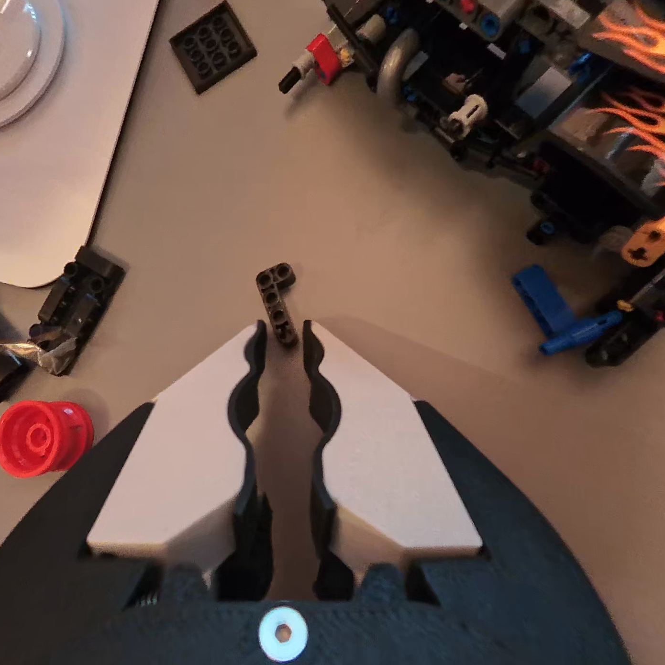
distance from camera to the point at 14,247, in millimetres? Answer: 173 millimetres
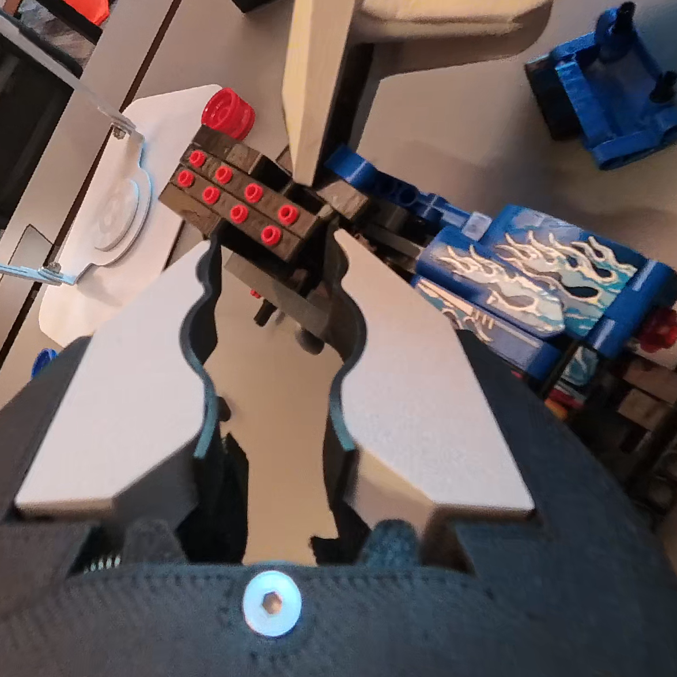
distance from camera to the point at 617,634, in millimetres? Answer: 60 millimetres
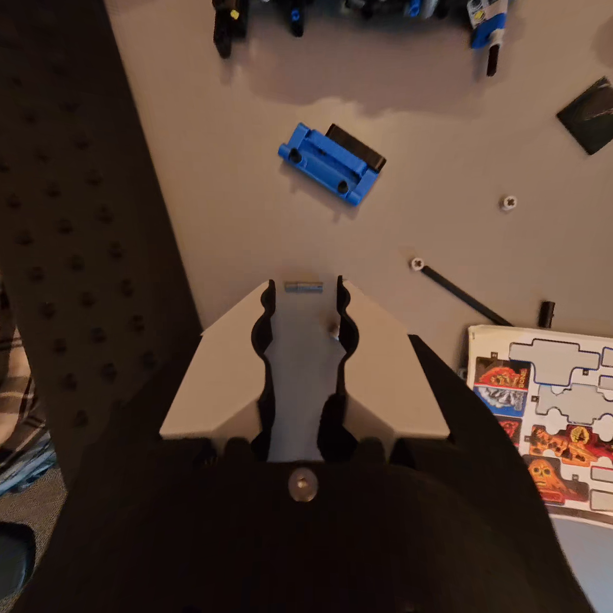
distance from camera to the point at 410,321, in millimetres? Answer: 161 millimetres
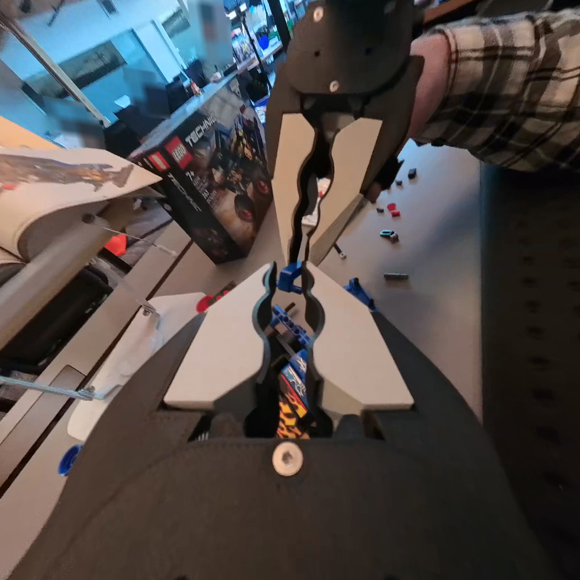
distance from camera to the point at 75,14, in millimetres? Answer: 4488 millimetres
